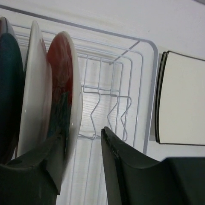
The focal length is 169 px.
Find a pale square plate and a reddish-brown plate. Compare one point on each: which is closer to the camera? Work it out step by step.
Pale square plate: at (189, 102), depth ≈ 43.2 cm
Reddish-brown plate: at (1, 94), depth ≈ 13.2 cm
Comparison: 13.2 < 43.2
Closer: reddish-brown plate
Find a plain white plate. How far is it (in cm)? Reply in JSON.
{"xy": [36, 94], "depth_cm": 13.6}
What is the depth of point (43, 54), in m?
0.157
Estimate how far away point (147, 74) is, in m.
0.399
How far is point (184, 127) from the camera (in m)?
0.429
